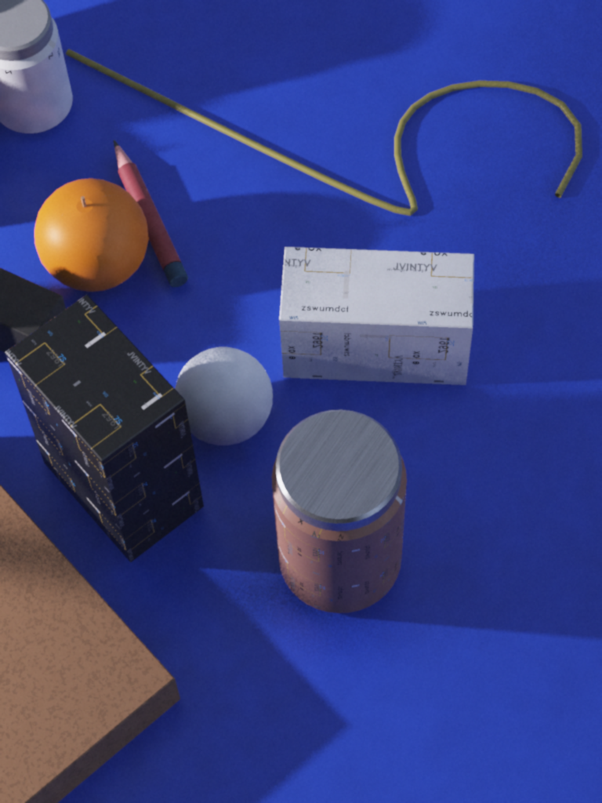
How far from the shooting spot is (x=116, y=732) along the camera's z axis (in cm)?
108.7

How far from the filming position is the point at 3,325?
1.213 metres

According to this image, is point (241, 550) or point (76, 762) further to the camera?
point (241, 550)

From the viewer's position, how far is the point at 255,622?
3.790 ft

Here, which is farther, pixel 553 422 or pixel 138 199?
pixel 138 199

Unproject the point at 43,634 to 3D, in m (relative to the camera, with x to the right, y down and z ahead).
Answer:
(-0.162, 0.146, 1.110)

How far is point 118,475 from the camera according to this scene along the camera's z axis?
1.068 meters

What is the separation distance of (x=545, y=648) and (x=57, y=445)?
13.40 inches

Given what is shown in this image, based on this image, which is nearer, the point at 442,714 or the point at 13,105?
the point at 442,714

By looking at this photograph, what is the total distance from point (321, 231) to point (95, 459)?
323 millimetres

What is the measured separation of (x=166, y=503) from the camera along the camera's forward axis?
1.147 meters

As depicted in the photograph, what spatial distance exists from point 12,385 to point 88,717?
0.269m

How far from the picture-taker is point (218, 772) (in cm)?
110.9

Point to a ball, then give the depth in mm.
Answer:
[225, 395], 1162 mm

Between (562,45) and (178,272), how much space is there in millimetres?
360

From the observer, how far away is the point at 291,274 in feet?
3.885

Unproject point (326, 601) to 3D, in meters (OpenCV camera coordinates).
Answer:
(0.016, 0.129, 1.135)

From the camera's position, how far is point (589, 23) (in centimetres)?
137.9
